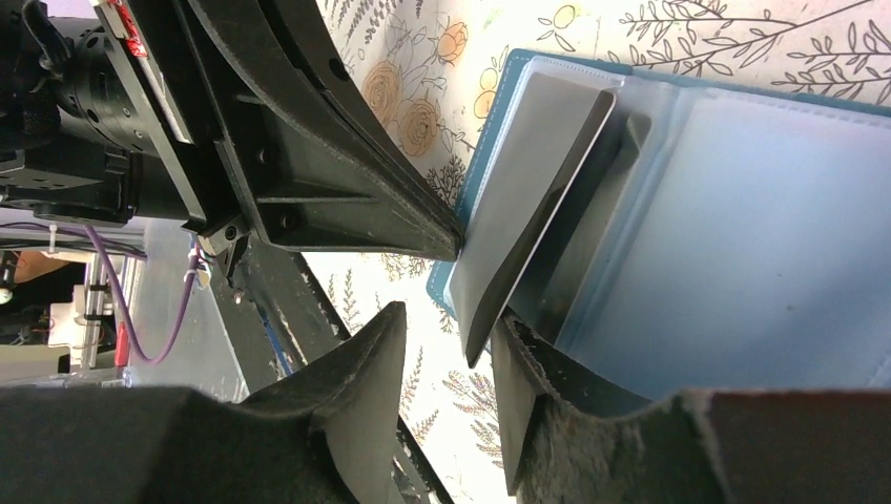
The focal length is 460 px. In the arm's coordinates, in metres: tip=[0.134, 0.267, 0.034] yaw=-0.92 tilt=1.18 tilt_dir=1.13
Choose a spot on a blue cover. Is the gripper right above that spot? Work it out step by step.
Blue cover: pixel (521, 57)
Where the gripper would land: (459, 312)
Offset right in the image ~ 0.012 m
Offset up in the image ~ 0.094 m
Image right, in the arm's axes = (cos(yaw), sin(yaw)) = (cos(-0.92), sin(-0.92)) = (0.606, -0.796)
Image up, in the arm's axes = (-sin(yaw), cos(yaw)) = (0.796, 0.606)
Move = offset right * image right + offset up * image up = 0.012 * (0.606, -0.796) + 0.094 * (0.796, 0.606) = (0.082, 0.047) m
New position = tip + move = (0.134, 0.267) + (0.082, 0.047) = (0.216, 0.314) m
Length of the move = sqrt(0.082**2 + 0.047**2) = 0.095 m
Lined up (within 0.02 m)? 0.095 >= 0.02, so no
